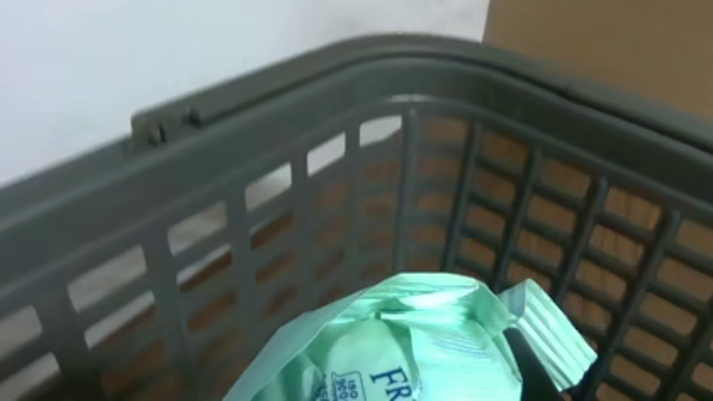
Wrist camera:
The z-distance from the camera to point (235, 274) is 0.246 meters.
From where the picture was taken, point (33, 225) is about 0.179 meters away.
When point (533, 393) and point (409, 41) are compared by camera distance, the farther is point (409, 41).
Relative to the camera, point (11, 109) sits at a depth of 0.341 meters.
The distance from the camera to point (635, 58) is 0.710 meters.
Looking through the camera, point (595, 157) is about 0.242 meters away.
